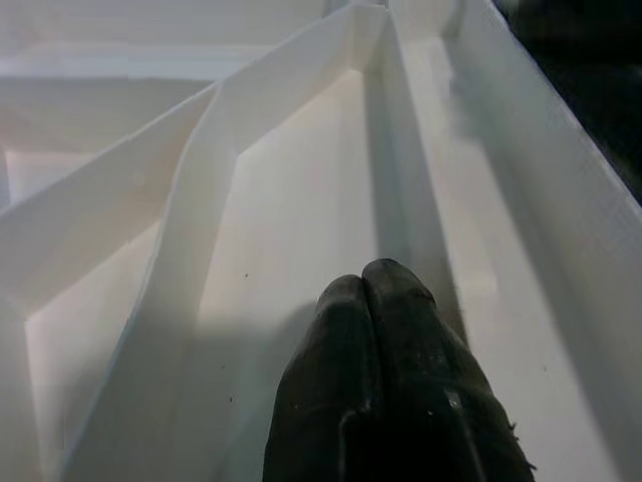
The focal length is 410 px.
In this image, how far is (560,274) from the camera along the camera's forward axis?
4.69 inches

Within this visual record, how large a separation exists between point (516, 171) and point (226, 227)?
10.2 cm

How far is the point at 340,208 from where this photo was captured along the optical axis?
0.141m

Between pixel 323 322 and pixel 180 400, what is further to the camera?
pixel 180 400

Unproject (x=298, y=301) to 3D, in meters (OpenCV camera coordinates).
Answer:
(-0.008, 0.017, 0.119)

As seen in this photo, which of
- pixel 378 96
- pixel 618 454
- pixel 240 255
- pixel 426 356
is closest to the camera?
pixel 426 356

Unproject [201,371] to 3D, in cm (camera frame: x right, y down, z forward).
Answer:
(-3.3, 3.5, 11.0)

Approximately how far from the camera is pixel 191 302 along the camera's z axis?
11.9cm

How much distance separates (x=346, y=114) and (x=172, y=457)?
13.5 cm

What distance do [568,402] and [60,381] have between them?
0.130 metres

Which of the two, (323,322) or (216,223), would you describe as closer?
(323,322)

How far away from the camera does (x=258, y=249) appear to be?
0.431ft

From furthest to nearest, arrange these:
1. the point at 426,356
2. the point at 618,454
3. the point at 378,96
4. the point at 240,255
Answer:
the point at 378,96 > the point at 240,255 > the point at 618,454 > the point at 426,356

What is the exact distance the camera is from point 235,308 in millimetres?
119

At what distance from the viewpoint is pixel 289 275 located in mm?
125

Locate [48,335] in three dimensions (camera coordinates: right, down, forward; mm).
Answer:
(-80, 27, 118)

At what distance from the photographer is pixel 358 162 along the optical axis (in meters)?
0.155

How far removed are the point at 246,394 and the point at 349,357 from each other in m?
0.053

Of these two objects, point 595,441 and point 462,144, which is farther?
point 462,144

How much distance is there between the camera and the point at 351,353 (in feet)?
0.204

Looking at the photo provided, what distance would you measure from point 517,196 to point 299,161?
0.254ft

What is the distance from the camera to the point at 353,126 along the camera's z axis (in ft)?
0.548

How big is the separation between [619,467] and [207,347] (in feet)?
0.334
